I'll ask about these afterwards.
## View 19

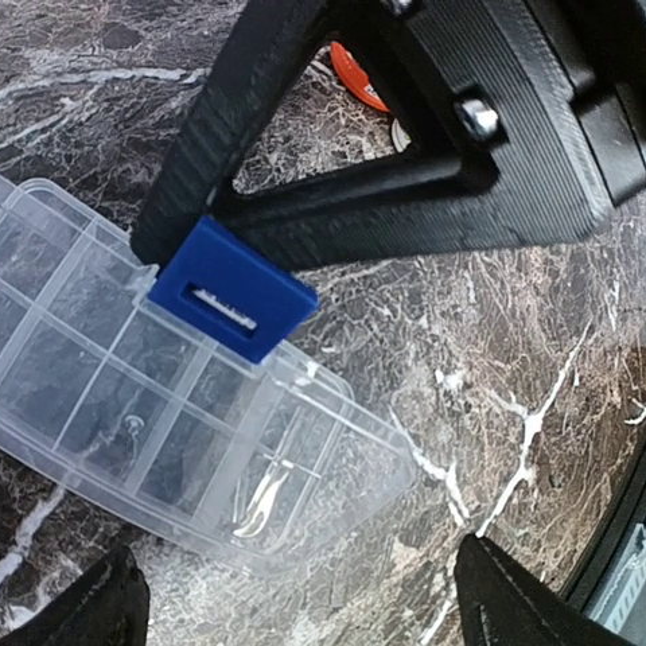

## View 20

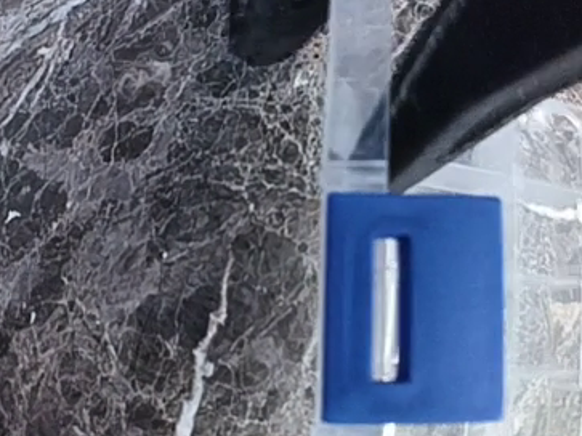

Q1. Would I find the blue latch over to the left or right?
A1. right

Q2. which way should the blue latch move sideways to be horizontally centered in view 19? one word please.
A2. right

